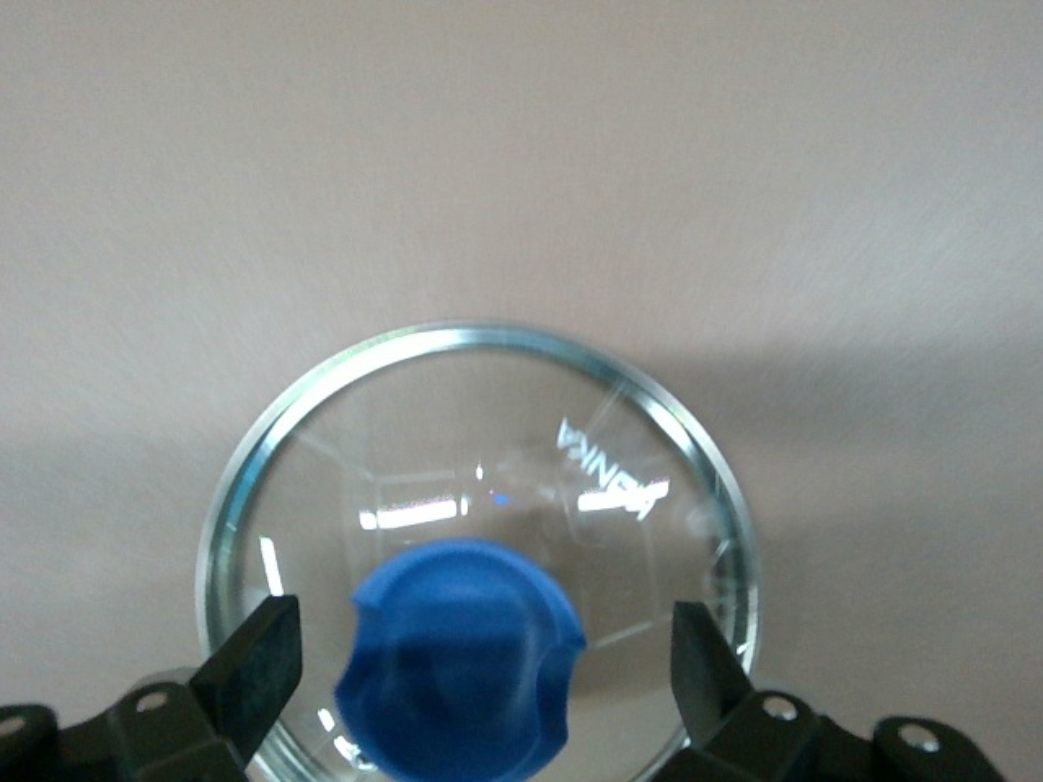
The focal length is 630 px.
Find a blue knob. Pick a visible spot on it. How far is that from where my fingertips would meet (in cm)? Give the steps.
Where the fingertips would meet: at (486, 636), depth: about 16.4 cm
Blue knob: at (465, 660), depth: about 14.6 cm
Forward = object depth - fingertip depth = 14.6 - 16.4 = -1.8 cm
Right of the fingertips: about -0.4 cm
Down from the fingertips: about -0.1 cm
Straight-line distance = sqrt(forward^2 + right^2 + down^2) = sqrt((-1.8)^2 + (-0.4)^2 + (-0.1)^2) = 1.8 cm
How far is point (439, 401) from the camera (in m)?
0.199
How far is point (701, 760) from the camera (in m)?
0.088
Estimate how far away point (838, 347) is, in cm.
19.6
